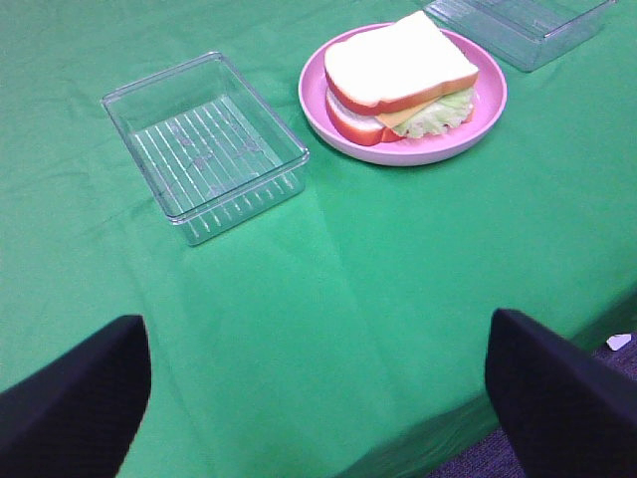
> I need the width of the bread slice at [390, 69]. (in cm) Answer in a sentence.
Edge to edge, the bread slice at [390, 69] spans 13.3 cm.
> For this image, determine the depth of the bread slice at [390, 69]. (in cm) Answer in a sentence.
From the lens, the bread slice at [390, 69] is about 47.8 cm away.
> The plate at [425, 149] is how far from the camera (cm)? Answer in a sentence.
In this image, the depth of the plate at [425, 149] is roughly 47.8 cm.
